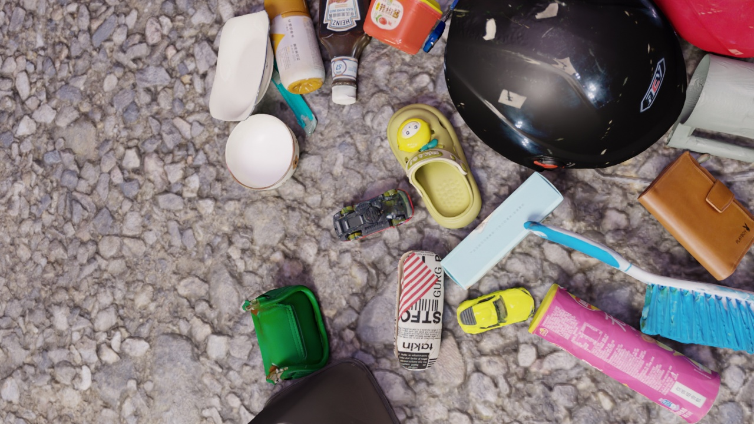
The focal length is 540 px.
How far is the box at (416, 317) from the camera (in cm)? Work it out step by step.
Endpoints: (422, 251), (417, 370)
Real size ≈ 16.7 cm
Size in the image = √((422 − 417)² + (370 − 251)²) = 119 px
Distance = focal length × real size ÷ size in the image = 540 × 16.7 ÷ 119 = 75.8 cm
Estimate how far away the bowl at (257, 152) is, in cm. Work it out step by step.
Endpoints: (261, 114), (261, 191)
Real size ≈ 11.7 cm
Size in the image = 191 − 114 = 77 px
Distance = focal length × real size ÷ size in the image = 540 × 11.7 ÷ 77 = 82.1 cm
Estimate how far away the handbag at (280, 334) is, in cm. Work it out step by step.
Endpoints: (274, 289), (304, 376)
Real size ≈ 13.1 cm
Size in the image = √((304 − 274)² + (376 − 289)²) = 92 px
Distance = focal length × real size ÷ size in the image = 540 × 13.1 ÷ 92 = 76.9 cm
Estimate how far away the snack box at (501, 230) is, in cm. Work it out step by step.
Endpoints: (452, 279), (552, 184)
Real size ≈ 18.2 cm
Size in the image = √((552 − 452)² + (279 − 184)²) = 138 px
Distance = focal length × real size ÷ size in the image = 540 × 18.2 ÷ 138 = 71.2 cm
